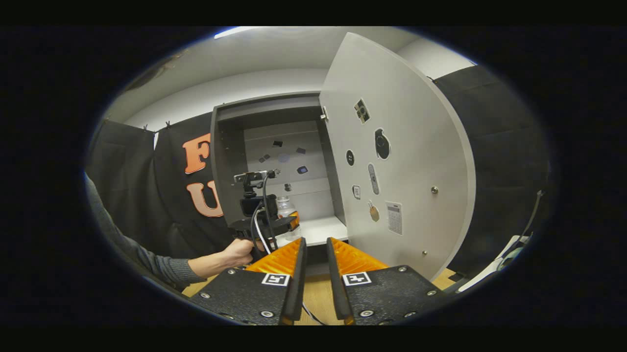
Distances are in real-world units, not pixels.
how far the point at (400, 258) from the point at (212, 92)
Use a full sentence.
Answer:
The Euclidean distance from the point at (400, 258) to the point at (212, 92) measures 183.7 cm.
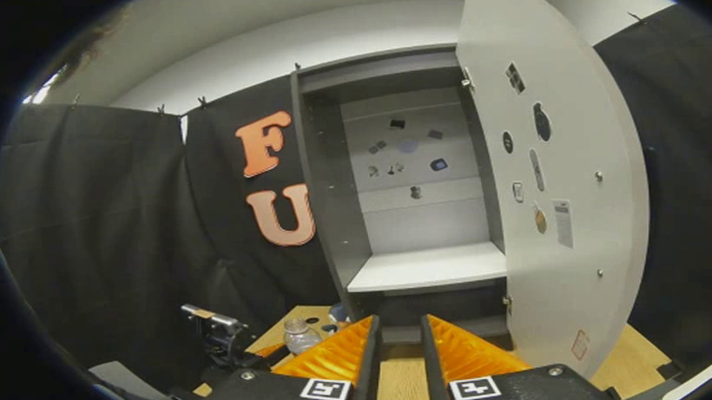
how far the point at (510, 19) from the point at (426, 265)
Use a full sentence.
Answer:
The Euclidean distance from the point at (510, 19) to the point at (426, 265) measures 68.1 cm.
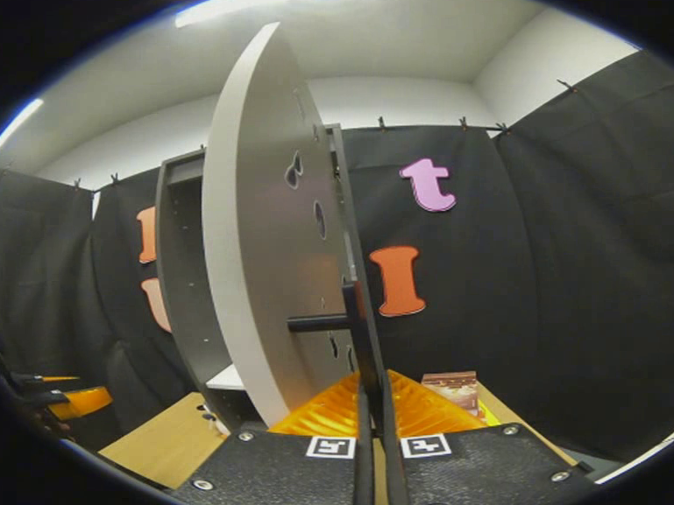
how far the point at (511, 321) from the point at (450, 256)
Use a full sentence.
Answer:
The Euclidean distance from the point at (511, 321) to the point at (450, 256) measures 40.5 cm.
